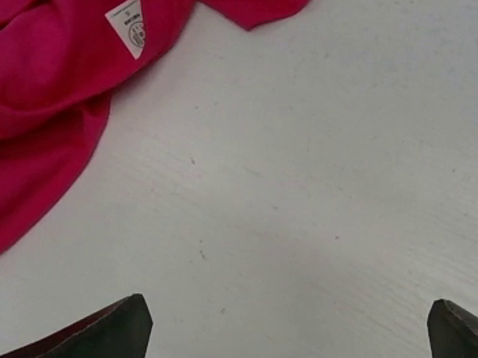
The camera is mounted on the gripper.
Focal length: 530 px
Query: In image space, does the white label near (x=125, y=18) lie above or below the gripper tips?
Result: above
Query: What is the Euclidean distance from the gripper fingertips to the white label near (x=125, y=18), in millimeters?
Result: 253 millimeters
